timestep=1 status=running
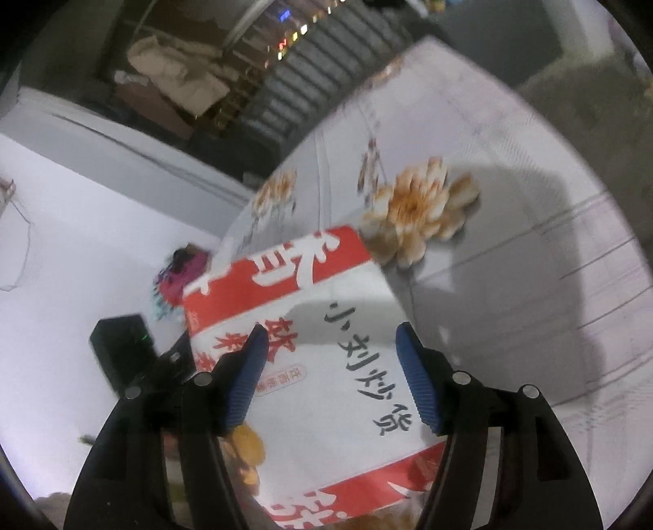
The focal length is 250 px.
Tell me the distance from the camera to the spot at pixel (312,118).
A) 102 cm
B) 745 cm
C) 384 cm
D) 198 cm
D)
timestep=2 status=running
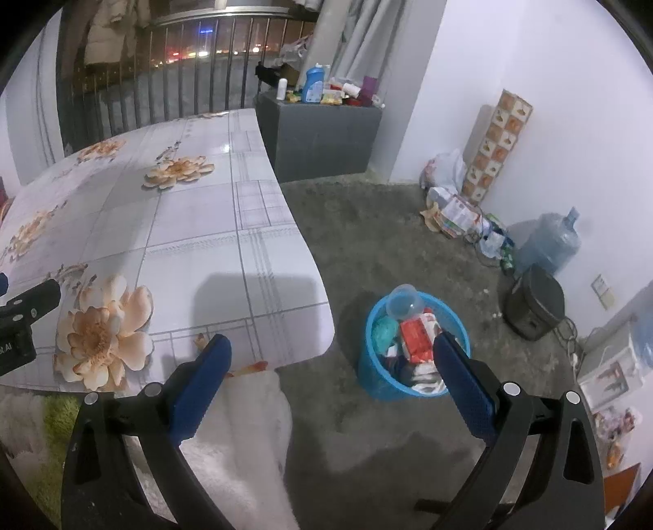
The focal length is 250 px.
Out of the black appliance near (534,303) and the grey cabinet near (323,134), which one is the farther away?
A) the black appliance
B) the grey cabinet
B)
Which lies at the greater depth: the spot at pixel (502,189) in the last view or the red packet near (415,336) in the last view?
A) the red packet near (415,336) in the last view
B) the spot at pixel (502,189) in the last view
B)
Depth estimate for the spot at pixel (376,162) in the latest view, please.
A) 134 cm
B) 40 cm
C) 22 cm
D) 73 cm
A)
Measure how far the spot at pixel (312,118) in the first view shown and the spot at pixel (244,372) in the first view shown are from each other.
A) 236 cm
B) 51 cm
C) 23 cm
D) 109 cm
A)
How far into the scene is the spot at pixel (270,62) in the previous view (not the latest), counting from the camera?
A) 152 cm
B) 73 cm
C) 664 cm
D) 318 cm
A)
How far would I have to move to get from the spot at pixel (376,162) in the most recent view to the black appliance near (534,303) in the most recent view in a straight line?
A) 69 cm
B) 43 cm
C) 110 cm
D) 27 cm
C)
